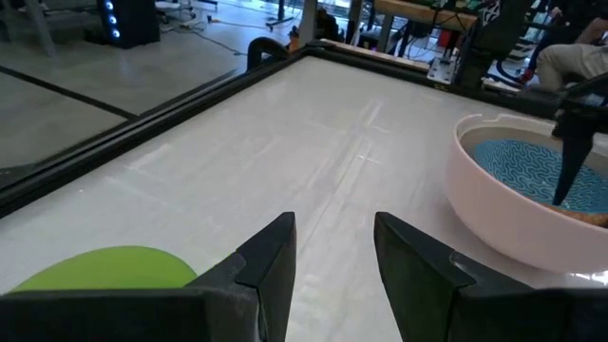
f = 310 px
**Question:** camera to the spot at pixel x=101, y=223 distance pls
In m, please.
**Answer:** about 0.276 m

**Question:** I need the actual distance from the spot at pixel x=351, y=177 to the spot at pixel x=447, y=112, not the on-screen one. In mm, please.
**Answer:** about 335 mm

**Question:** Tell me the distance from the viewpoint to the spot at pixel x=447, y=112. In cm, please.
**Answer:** about 60.8 cm

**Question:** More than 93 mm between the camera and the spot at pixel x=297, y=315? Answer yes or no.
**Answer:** yes

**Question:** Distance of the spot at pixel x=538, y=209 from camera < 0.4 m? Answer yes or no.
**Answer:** yes

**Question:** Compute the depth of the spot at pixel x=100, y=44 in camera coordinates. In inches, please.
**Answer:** about 107.8 in

